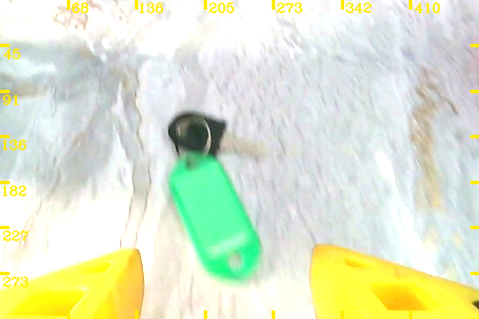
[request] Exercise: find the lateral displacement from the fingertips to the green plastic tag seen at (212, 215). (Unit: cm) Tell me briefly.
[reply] Probably 0.5 centimetres to the left.
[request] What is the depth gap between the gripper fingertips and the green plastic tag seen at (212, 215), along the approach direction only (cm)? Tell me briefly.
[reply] About 3.6 centimetres, forward only.
